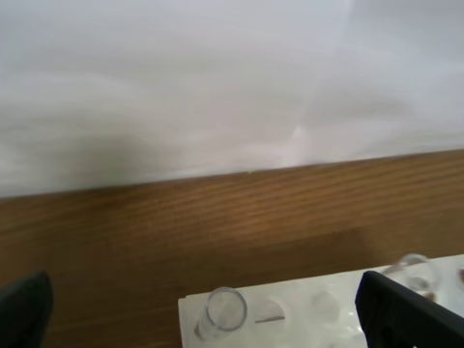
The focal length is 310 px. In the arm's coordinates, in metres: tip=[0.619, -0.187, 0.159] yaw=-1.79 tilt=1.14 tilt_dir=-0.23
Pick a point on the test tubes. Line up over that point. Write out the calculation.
Test tubes: pixel (227, 308)
Going straight down, the gripper lands at: (197, 341)
Error right in the image ≈ 0.014 m
Error up in the image ≈ 0.014 m
Image right, in the arm's axes = (cos(yaw), sin(yaw)) = (cos(-1.79), sin(-1.79)) = (-0.217, -0.976)
Image up, in the arm's axes = (-sin(yaw), cos(yaw)) = (0.976, -0.217)
Move = error right × image right + error up × image up = 0.014 × (-0.217, -0.976) + 0.014 × (0.976, -0.217) = (0.011, -0.017) m
Goal = tip + move = (0.619, -0.187) + (0.011, -0.017) = (0.630, -0.204) m
Distance to move = √(0.011² + (-0.017)²) = 0.02025 m
Already lined up (within 0.02 m)? 0.02025 ≥ 0.02, so no
